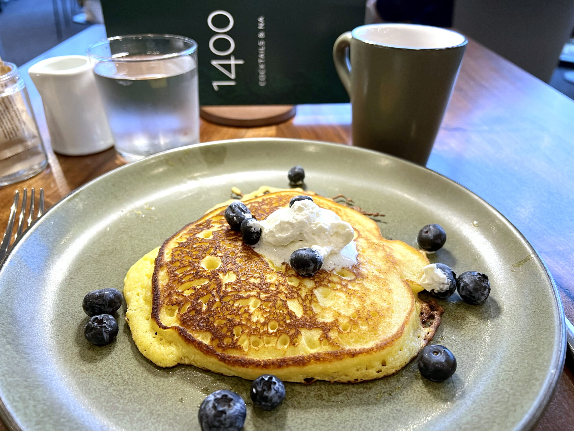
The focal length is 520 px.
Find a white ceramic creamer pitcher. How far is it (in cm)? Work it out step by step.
Location: (72, 106)
Opposite edges: (53, 57), (90, 153)
Apparent size = sqrt((90 - 53)^2 + (153 - 57)^2) = 103 px
Physical size: about 7.4 cm
Depth = focal length * physical size / apparent size = 520 * 7.4 / 103 = 37.4 cm
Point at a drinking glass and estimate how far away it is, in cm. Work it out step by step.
Location: (148, 91)
Opposite edges: (135, 34), (162, 150)
Apparent size = sqrt((162 - 135)^2 + (150 - 34)^2) = 119 px
Physical size: about 8.7 cm
Depth = focal length * physical size / apparent size = 520 * 8.7 / 119 = 38.0 cm
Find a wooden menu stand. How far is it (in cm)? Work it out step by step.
Location: (247, 115)
Opposite edges: (200, 115), (294, 114)
Apparent size = sqrt((294 - 200)^2 + (115 - 114)^2) = 94 px
Physical size: about 8.2 cm
Depth = focal length * physical size / apparent size = 520 * 8.2 / 94 = 45.4 cm
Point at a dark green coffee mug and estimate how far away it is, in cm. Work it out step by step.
Location: (398, 84)
Opposite edges: (396, 154), (401, 25)
Apparent size = sqrt((401 - 396)^2 + (154 - 25)^2) = 129 px
Physical size: about 8.9 cm
Depth = focal length * physical size / apparent size = 520 * 8.9 / 129 = 35.9 cm
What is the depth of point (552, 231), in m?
0.329
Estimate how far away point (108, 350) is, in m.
0.251
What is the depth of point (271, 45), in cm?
42.5
